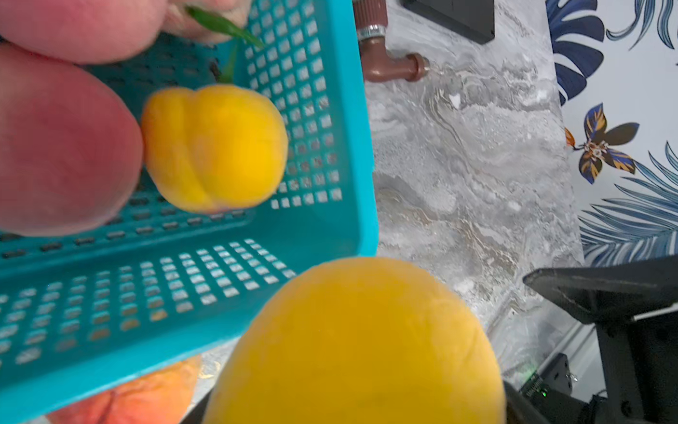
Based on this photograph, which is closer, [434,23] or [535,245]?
[434,23]

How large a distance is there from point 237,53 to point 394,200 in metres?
0.189

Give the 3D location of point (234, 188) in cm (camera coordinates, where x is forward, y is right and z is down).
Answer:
(18.8, -5.8, -1.2)

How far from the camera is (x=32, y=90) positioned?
13.8cm

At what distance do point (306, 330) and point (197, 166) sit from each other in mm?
134

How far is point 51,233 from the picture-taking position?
6.28 inches

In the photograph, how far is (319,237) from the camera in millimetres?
213

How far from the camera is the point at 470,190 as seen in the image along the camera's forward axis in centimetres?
40.8

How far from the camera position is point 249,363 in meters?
0.073

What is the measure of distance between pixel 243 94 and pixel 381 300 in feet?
0.487

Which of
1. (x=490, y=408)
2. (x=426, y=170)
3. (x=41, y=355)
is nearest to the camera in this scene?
(x=490, y=408)

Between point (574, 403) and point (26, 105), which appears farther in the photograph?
point (574, 403)

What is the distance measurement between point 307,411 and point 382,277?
0.033 meters

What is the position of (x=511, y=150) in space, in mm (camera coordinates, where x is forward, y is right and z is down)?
(462, 257, -86)

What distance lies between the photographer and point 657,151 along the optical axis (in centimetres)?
50.4

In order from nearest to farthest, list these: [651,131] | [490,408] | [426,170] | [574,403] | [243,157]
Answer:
[490,408], [243,157], [426,170], [574,403], [651,131]

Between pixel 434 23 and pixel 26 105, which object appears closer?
pixel 26 105

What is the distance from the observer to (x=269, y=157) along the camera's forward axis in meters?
0.194

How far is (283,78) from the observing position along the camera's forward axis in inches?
8.76

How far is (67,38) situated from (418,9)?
12.64 inches

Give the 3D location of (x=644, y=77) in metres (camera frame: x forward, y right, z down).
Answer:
(0.498, 0.507, -0.208)

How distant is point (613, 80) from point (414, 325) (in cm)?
69.9

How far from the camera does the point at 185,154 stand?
0.582 feet
